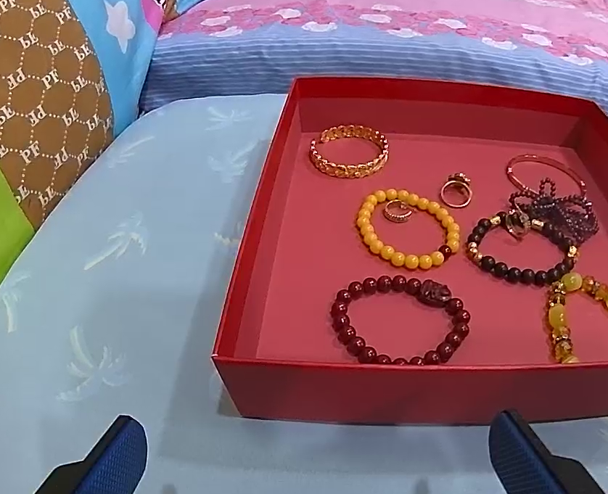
Tell which is farther away: the surface at (512, 471) or the surface at (62, 399).
the surface at (62, 399)
What distance separates the surface at (178, 245) from the camera?
26.6 centimetres
Tell me the distance between the surface at (70, 96) and the surface at (33, 392).
24.3 centimetres
Tell me how far into the scene the surface at (175, 34) sits, measured from the camera.
47.7 centimetres
